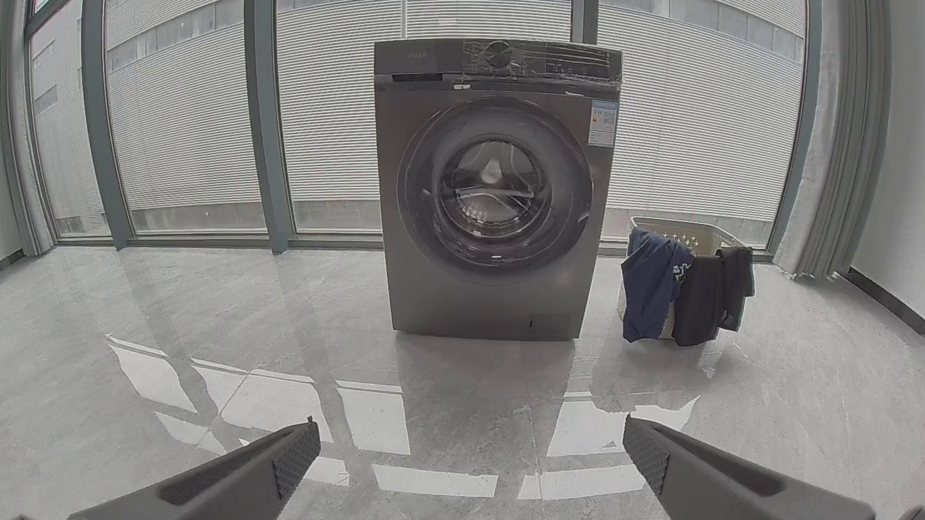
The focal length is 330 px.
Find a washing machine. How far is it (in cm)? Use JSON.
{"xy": [495, 137], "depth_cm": 74.0}
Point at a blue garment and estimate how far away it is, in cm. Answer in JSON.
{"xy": [655, 267], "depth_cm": 84.9}
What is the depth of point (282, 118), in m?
1.446
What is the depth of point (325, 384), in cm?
82.1
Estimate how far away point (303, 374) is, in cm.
84.8
